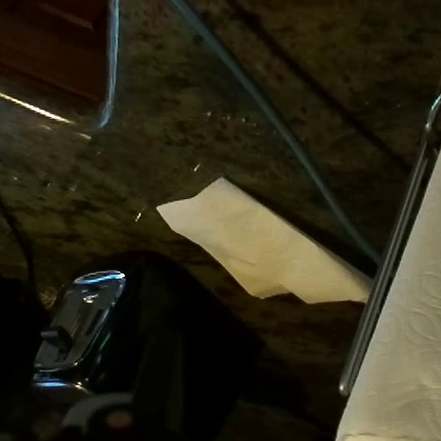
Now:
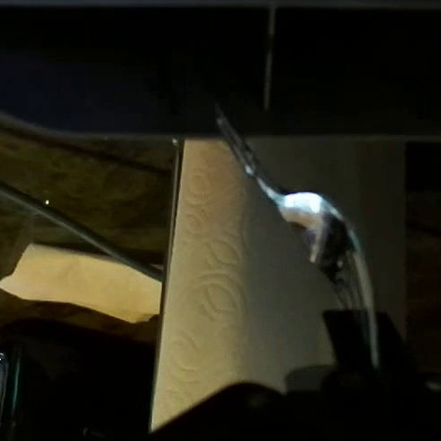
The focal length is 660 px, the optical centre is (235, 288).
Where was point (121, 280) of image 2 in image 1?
[281, 243]
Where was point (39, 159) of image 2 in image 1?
[293, 99]
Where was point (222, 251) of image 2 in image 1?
out of view
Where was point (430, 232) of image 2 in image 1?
out of view
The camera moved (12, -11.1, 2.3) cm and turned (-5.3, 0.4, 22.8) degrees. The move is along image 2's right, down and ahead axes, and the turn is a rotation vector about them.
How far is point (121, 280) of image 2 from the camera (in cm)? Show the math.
In image 1: (281, 243)
Lens distortion: small
With the camera's turn undone = (281, 243) rotated by (5.3, -0.4, -22.8) degrees = (244, 169)
Parallax in x = 244 - 121 = 123 px
Pixels from centre = 244 - 235 = 9 px
Depth = (focal length * move right - pixels from centre * move ahead) / parallax = (660 * 12 - 9 * 2.3) / 123 = (7920 - 20.7) / 123 = 7899.3 / 123 = 64.2 cm
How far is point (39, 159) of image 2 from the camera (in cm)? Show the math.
In image 1: (293, 99)
Lens distortion: small
With the camera's turn undone = (293, 99) rotated by (5.3, -0.4, -22.8) degrees = (198, 25)
Parallax in x = 198 - 39 = 159 px
Pixels from centre = 198 - 235 = -37 px
Depth = (focal length * move right - pixels from centre * move ahead) / parallax = (660 * 12 - (-37) * 2.3) / 159 = (7920 - (-85.1)) / 159 = 8005.1 / 159 = 50.3 cm
